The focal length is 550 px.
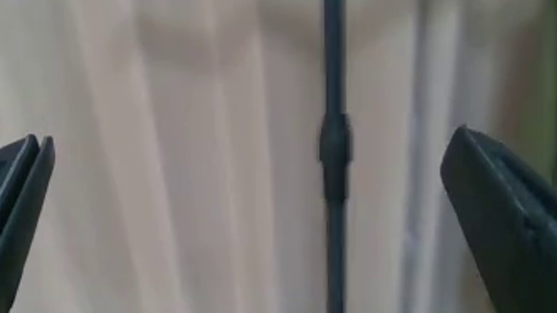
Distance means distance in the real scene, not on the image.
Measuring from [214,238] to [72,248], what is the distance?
0.890 feet

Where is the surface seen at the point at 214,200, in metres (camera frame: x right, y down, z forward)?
(-0.113, 0.075, 0.951)

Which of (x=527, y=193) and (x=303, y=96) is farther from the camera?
(x=303, y=96)

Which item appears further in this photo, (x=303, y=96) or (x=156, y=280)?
(x=156, y=280)

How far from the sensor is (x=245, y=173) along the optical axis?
895 mm

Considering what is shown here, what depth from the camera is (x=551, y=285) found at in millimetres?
126

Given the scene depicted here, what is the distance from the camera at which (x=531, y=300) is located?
0.132 m

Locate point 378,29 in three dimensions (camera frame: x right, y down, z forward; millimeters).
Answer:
(134, -174, 787)

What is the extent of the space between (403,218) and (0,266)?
835 mm

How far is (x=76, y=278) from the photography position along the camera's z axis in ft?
3.365

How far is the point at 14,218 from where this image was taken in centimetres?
12.0

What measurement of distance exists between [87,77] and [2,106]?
0.150 meters

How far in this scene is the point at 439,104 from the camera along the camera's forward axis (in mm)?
800

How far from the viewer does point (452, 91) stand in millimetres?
786

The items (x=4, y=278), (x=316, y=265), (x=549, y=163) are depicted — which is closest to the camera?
(x=4, y=278)

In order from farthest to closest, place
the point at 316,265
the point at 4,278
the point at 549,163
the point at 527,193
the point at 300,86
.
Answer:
the point at 316,265, the point at 300,86, the point at 549,163, the point at 527,193, the point at 4,278

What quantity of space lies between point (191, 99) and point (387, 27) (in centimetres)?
30.1

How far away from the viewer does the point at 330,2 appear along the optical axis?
0.488 metres

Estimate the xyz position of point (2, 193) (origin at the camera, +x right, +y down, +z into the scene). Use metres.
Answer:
(-0.064, 0.008, 0.120)

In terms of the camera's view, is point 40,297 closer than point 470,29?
No

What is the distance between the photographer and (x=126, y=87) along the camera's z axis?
2.713 feet

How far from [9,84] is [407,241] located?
68.5 centimetres

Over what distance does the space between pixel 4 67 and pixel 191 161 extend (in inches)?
12.90
